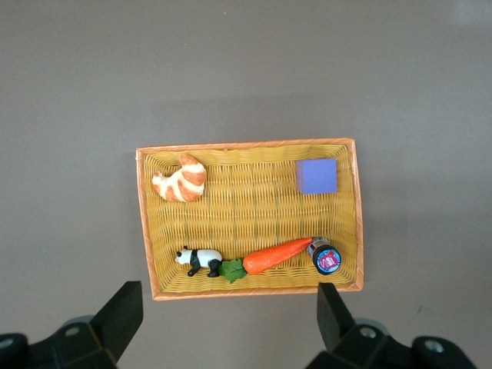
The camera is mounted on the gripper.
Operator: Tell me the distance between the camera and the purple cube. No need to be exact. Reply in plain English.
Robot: Approximately 536 millimetres.
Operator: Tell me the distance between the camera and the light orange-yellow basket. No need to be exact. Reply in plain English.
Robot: Approximately 602 millimetres.
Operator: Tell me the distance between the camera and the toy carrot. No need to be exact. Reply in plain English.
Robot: Approximately 577 millimetres.
